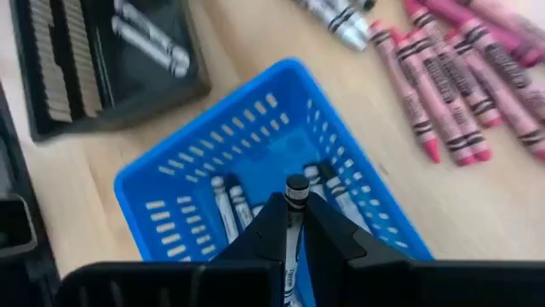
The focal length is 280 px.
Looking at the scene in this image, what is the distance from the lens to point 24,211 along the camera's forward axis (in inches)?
8.21

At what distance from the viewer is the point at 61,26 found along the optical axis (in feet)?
0.658

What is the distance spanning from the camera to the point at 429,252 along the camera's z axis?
0.104 meters

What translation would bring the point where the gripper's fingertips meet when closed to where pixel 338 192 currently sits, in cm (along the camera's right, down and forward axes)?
(2.9, 0.3, 5.1)

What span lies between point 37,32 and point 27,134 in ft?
0.316

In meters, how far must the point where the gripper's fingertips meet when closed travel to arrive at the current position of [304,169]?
0.063

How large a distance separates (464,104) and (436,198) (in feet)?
0.183

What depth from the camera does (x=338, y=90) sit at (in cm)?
17.6

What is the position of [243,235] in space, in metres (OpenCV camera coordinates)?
(-0.007, 0.020, 0.069)

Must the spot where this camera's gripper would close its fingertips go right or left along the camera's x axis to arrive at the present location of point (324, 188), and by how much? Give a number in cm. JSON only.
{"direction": "right", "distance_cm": 2.1}

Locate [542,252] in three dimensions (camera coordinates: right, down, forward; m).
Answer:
(0.142, 0.050, 0.142)

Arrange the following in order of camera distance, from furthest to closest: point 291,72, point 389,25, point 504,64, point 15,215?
point 15,215 > point 389,25 > point 504,64 > point 291,72

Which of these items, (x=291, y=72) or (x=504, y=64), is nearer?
(x=291, y=72)

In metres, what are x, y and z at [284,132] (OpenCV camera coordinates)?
(0.009, -0.015, 0.178)

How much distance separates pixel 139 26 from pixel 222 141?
13.0cm

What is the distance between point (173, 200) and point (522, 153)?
199 millimetres

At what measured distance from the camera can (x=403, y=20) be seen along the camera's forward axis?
0.170m

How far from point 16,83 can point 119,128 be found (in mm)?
138

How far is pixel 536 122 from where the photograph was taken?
0.480 ft

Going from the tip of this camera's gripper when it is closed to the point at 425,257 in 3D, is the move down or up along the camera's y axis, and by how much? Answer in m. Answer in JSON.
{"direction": "down", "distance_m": 0.020}

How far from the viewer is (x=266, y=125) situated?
0.531ft

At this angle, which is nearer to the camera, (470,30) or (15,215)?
(470,30)

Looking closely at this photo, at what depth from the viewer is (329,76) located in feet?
0.585

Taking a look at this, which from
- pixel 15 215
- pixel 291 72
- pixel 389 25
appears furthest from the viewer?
pixel 15 215

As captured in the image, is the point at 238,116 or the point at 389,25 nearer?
the point at 238,116

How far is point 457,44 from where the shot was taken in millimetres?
156

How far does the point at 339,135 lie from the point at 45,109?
17.9 cm
